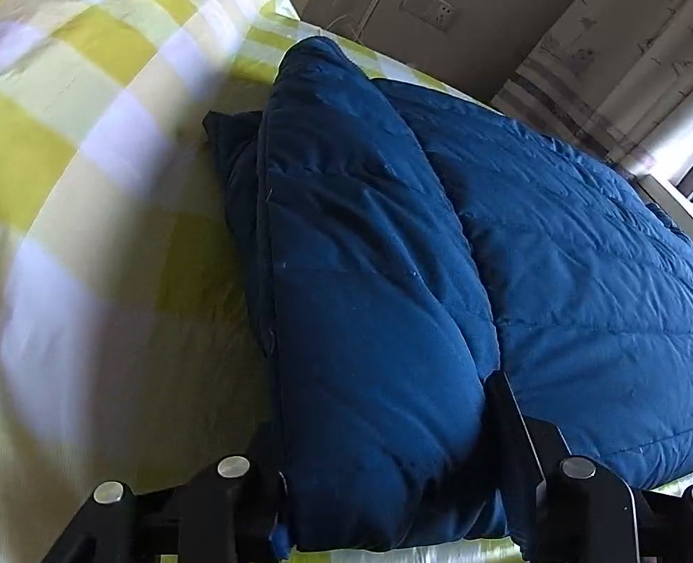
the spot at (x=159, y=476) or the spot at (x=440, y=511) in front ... The spot at (x=440, y=511)
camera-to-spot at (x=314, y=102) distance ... 17 cm
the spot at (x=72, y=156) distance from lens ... 16 cm
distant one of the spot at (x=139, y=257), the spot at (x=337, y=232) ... The spot at (x=139, y=257)
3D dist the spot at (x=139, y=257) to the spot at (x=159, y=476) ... 9 cm
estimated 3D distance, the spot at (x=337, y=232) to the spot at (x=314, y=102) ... 8 cm
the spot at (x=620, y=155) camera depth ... 72 cm
